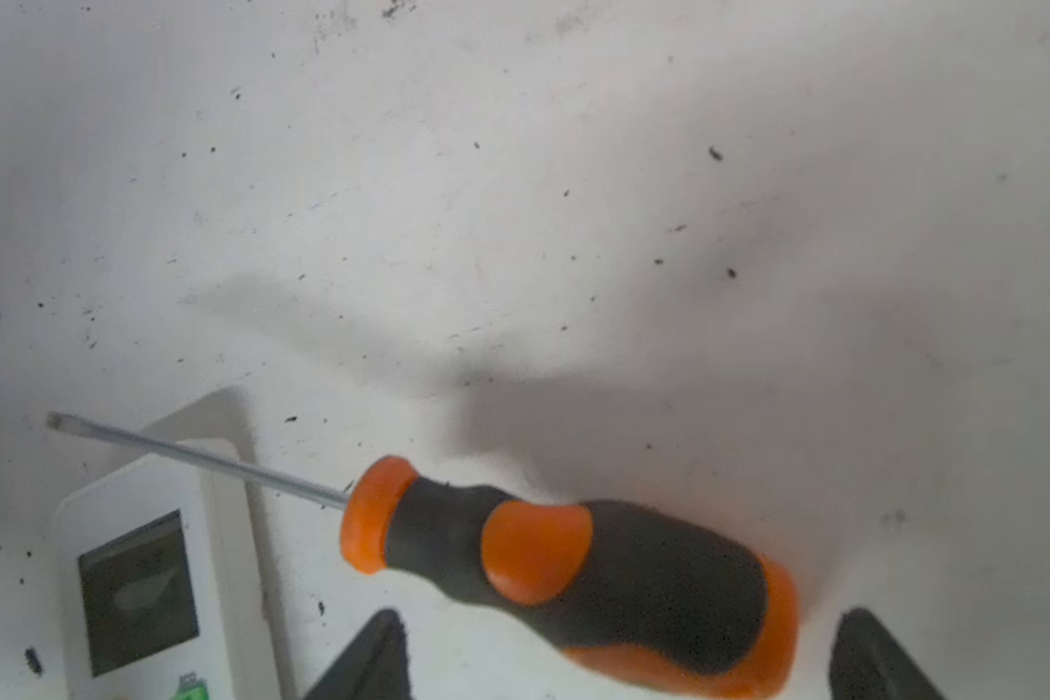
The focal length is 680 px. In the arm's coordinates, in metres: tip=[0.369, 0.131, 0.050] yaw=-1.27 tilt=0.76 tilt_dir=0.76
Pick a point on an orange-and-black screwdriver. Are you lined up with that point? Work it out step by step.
Orange-and-black screwdriver: at (603, 581)
Where the gripper would land if it went straight down: (652, 613)
Offset right in the image ~ -0.008 m
Offset up in the image ~ 0.004 m
Image right, in the arm's axes = (cos(yaw), sin(yaw)) = (cos(-1.27), sin(-1.27)) = (0.296, -0.955)
Image up, in the arm's axes = (-sin(yaw), cos(yaw)) = (0.955, 0.296)
Move = offset right * image right + offset up * image up = -0.008 * (0.296, -0.955) + 0.004 * (0.955, 0.296) = (0.001, 0.009) m
Goal = tip + move = (0.369, 0.131) + (0.001, 0.009) = (0.370, 0.140) m
Distance to move = sqrt(0.001**2 + 0.009**2) = 0.009 m
Lined up (within 0.02 m)? 0.009 < 0.02, so yes
